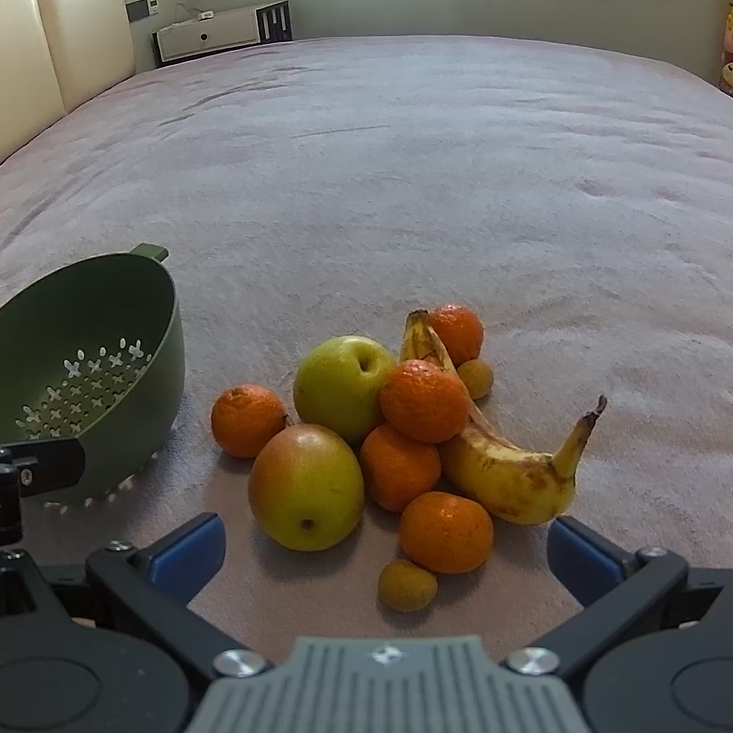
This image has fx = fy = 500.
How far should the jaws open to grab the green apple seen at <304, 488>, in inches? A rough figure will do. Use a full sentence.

The width across the green apple seen at <304, 488> works out to 2 in.

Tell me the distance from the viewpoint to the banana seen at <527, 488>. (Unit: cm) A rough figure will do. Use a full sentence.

The banana seen at <527, 488> appears at a camera distance of 23 cm.

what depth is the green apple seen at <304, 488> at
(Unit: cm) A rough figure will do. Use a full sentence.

The green apple seen at <304, 488> appears at a camera distance of 23 cm.

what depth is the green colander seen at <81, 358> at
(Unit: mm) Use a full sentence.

The green colander seen at <81, 358> appears at a camera distance of 365 mm.

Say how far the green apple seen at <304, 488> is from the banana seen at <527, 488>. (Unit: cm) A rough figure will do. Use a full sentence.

The straight-line distance between the green apple seen at <304, 488> and the banana seen at <527, 488> is 11 cm.

